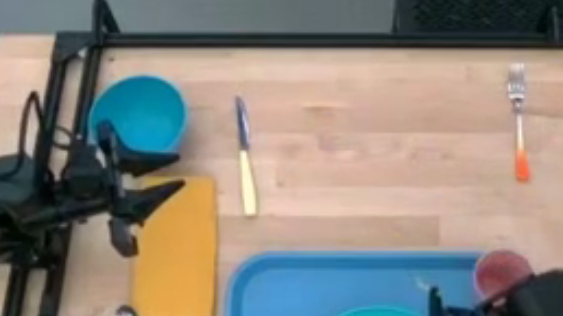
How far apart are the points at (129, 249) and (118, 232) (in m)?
0.034
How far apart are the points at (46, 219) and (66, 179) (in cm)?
5.4
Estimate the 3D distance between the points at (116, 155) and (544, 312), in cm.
55.7
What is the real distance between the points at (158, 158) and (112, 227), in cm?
11.7
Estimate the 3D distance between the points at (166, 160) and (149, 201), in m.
0.061
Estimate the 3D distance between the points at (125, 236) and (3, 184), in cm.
14.7
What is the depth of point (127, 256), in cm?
86.1
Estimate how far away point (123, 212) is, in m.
0.849
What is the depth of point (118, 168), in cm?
90.0
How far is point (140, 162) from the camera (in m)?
0.909
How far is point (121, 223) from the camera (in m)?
0.831
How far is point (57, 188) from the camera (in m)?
0.861
